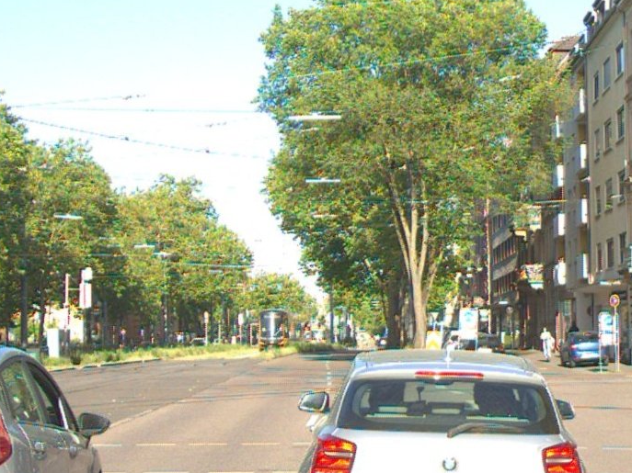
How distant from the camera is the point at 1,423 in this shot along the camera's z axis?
7207mm

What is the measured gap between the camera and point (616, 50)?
6983cm

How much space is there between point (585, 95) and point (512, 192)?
11.7 metres

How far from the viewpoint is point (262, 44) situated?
69.6 m

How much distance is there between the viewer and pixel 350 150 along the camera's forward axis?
2598 inches

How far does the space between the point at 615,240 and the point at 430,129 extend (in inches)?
405

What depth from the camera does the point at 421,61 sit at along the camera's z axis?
64.8 metres

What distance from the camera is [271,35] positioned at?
230 ft

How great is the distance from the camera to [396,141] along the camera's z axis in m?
65.7

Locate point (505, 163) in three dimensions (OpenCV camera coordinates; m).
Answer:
(8.43, -3.13, 66.09)

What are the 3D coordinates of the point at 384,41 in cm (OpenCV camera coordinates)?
(303, -812, 6563)

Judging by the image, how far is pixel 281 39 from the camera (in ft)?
230

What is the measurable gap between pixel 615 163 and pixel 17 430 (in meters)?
64.2

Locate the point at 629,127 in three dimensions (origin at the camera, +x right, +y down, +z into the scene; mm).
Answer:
(13951, -4648, 65815)

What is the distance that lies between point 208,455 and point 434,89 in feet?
165

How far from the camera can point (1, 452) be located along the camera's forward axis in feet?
23.7
